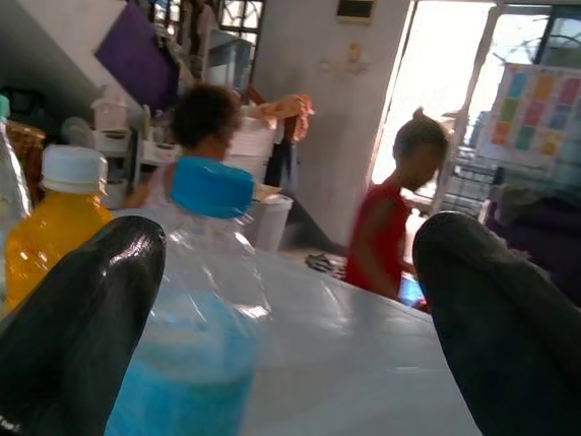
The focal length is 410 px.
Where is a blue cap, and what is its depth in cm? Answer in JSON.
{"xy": [211, 179], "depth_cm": 14.1}
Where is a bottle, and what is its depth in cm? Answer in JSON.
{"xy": [71, 213], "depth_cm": 19.0}
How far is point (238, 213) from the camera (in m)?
0.147
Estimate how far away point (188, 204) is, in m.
0.143
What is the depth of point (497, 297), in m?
0.071
